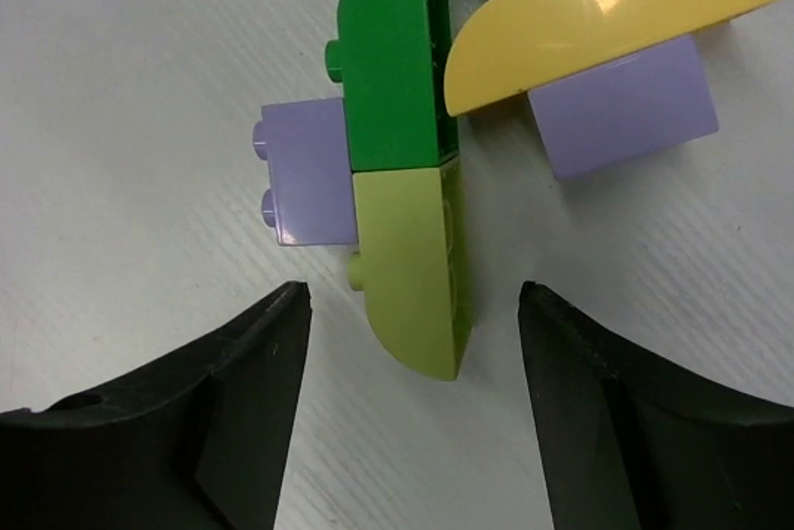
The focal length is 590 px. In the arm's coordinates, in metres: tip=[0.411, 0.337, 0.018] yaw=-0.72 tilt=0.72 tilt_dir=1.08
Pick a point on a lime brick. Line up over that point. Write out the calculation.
Lime brick: at (414, 262)
Spot straight below the gripper: (412, 294)
Error right in the picture ≈ 0.005 m
Error up in the picture ≈ 0.014 m
Picture right, in the arm's axes = (cos(yaw), sin(yaw)) = (cos(-0.72), sin(-0.72)) = (0.752, -0.659)
Picture up, in the arm's axes = (-sin(yaw), cos(yaw)) = (0.659, 0.752)
Move = error right × picture right + error up × picture up = 0.005 × (0.752, -0.659) + 0.014 × (0.659, 0.752) = (0.013, 0.007) m
Target = tip + move = (0.411, 0.337) + (0.013, 0.007) = (0.424, 0.344) m
Distance to move = √(0.013² + 0.007²) = 0.015 m
Already lined up (within 0.02 m)? 0.015 < 0.02, so yes
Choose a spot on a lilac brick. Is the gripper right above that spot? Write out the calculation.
Lilac brick: at (306, 171)
Spot straight below the gripper: (412, 294)
Error right in the picture ≈ -0.018 m
Error up in the picture ≈ 0.033 m
Picture right, in the arm's axes = (cos(yaw), sin(yaw)) = (cos(-0.72), sin(-0.72)) = (0.752, -0.659)
Picture up, in the arm's axes = (-sin(yaw), cos(yaw)) = (0.659, 0.752)
Move = error right × picture right + error up × picture up = -0.018 × (0.752, -0.659) + 0.033 × (0.659, 0.752) = (0.008, 0.037) m
Target = tip + move = (0.411, 0.337) + (0.008, 0.037) = (0.419, 0.374) m
Distance to move = √(0.008² + 0.037²) = 0.038 m
Lined up (within 0.02 m)? 0.038 ≥ 0.02, so no
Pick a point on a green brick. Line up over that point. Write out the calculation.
Green brick: at (391, 54)
Spot straight below the gripper: (412, 294)
Error right in the picture ≈ 0.001 m
Error up in the picture ≈ 0.057 m
Picture right, in the arm's axes = (cos(yaw), sin(yaw)) = (cos(-0.72), sin(-0.72)) = (0.752, -0.659)
Picture up, in the arm's axes = (-sin(yaw), cos(yaw)) = (0.659, 0.752)
Move = error right × picture right + error up × picture up = 0.001 × (0.752, -0.659) + 0.057 × (0.659, 0.752) = (0.038, 0.042) m
Target = tip + move = (0.411, 0.337) + (0.038, 0.042) = (0.449, 0.379) m
Distance to move = √(0.038² + 0.042²) = 0.057 m
Already lined up (within 0.02 m)? 0.057 ≥ 0.02, so no
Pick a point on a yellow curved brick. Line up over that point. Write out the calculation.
Yellow curved brick: at (610, 15)
Spot straight below the gripper: (412, 294)
Error right in the picture ≈ 0.043 m
Error up in the picture ≈ 0.063 m
Picture right, in the arm's axes = (cos(yaw), sin(yaw)) = (cos(-0.72), sin(-0.72)) = (0.752, -0.659)
Picture up, in the arm's axes = (-sin(yaw), cos(yaw)) = (0.659, 0.752)
Move = error right × picture right + error up × picture up = 0.043 × (0.752, -0.659) + 0.063 × (0.659, 0.752) = (0.074, 0.019) m
Target = tip + move = (0.411, 0.337) + (0.074, 0.019) = (0.485, 0.356) m
Distance to move = √(0.074² + 0.019²) = 0.076 m
Already lined up (within 0.02 m)? 0.076 ≥ 0.02, so no
